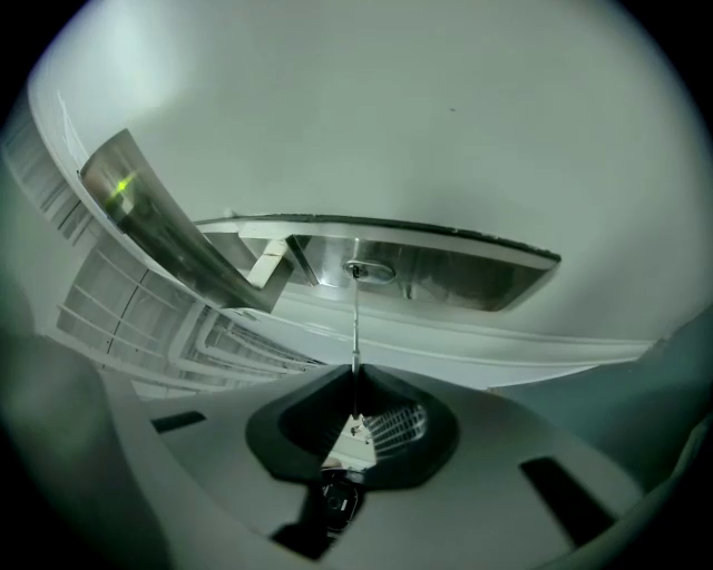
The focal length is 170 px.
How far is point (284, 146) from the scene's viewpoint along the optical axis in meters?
0.07

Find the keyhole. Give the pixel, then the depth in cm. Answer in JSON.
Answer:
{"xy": [363, 269], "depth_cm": 11.7}

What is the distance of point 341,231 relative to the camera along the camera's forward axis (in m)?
0.10

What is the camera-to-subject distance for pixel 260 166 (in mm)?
76

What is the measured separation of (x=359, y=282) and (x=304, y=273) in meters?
0.05

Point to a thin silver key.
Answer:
(355, 323)

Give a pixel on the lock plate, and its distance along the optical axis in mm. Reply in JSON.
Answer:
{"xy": [446, 276], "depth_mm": 103}

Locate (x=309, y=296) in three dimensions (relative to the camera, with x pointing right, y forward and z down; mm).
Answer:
(-66, 217, 16)

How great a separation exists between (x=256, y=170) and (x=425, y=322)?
0.686ft

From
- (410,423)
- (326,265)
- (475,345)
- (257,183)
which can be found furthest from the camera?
(475,345)

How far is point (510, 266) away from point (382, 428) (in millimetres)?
124

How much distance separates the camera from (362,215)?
0.299 feet

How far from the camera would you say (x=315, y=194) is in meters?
0.09

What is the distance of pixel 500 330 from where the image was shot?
16.3 cm

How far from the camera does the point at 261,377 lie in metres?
1.78

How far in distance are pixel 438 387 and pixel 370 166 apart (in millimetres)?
109

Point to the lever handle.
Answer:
(167,223)

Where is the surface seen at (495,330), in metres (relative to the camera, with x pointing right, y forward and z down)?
(0.164, 0.167, 0.055)

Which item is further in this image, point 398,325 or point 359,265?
point 398,325

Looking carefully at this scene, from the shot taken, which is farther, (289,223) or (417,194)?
(289,223)

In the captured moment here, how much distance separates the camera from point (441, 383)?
7.4cm
